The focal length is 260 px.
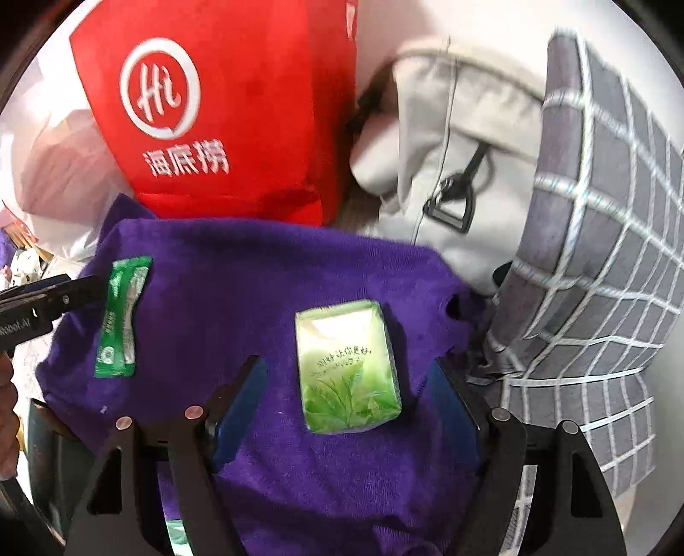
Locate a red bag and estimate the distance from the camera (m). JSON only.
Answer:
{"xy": [222, 107], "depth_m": 0.120}

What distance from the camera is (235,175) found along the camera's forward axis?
0.551 feet

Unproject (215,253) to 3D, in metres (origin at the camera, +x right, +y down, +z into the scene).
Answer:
(-0.114, -0.032, 0.205)

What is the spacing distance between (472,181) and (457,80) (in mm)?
66

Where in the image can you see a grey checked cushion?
[599,213]

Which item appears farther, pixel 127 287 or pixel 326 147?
pixel 127 287

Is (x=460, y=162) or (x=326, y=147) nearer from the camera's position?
(x=460, y=162)

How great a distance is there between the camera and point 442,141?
140 millimetres

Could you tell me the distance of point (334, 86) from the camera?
0.138 m

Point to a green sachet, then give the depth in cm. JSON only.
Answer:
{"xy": [122, 316], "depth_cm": 17.3}

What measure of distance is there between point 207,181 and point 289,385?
0.166m

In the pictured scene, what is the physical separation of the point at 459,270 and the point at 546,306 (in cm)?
7.7

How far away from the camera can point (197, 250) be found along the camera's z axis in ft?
0.673

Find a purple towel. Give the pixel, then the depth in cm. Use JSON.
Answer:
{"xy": [222, 291], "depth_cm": 19.5}

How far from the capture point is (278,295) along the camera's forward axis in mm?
194

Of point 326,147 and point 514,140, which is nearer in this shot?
point 514,140

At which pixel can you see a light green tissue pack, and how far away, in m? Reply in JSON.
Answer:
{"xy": [346, 364], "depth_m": 0.147}

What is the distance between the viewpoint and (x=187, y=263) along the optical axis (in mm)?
207

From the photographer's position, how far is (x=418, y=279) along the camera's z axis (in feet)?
0.532

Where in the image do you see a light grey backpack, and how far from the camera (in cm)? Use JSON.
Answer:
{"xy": [449, 149], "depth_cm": 14.0}

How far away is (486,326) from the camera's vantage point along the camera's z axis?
0.470 feet

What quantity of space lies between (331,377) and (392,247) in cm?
9.6

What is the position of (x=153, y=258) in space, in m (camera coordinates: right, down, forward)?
(-0.194, -0.032, 0.208)
